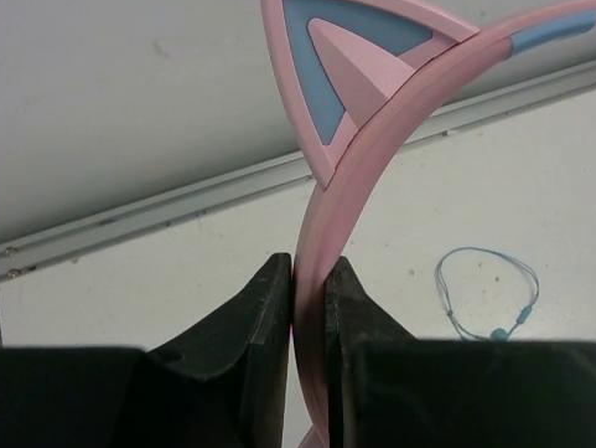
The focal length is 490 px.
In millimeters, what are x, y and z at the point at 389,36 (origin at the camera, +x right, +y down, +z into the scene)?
(23, -47, 119)

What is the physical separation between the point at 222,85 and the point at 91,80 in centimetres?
13.5

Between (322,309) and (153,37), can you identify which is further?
(153,37)

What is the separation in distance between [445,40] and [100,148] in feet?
1.69

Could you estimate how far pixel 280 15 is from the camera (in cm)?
11.8

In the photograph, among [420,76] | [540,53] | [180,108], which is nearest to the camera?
[420,76]

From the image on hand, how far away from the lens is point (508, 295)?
1.906 ft

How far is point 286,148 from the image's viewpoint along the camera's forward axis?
2.252 feet

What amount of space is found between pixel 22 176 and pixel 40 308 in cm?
15.1

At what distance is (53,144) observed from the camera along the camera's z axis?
53.1 cm

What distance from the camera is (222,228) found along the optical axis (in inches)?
24.17

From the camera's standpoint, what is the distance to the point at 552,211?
2.056 feet

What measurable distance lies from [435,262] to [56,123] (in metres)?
0.46

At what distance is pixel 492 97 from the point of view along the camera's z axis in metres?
0.71

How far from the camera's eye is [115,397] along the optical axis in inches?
1.52

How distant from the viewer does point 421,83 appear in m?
0.12

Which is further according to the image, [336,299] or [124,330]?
[124,330]

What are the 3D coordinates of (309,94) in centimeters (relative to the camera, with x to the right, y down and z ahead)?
(0.3, -3.3, 12.2)

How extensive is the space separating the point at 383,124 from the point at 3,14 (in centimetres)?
39.3

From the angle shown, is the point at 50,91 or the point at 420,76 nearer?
the point at 420,76

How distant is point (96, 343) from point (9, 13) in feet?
1.13

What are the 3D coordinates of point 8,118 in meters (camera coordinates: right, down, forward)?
(-0.281, -0.102, 0.480)

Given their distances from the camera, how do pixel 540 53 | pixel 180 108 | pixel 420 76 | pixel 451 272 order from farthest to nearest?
pixel 540 53 > pixel 451 272 > pixel 180 108 > pixel 420 76
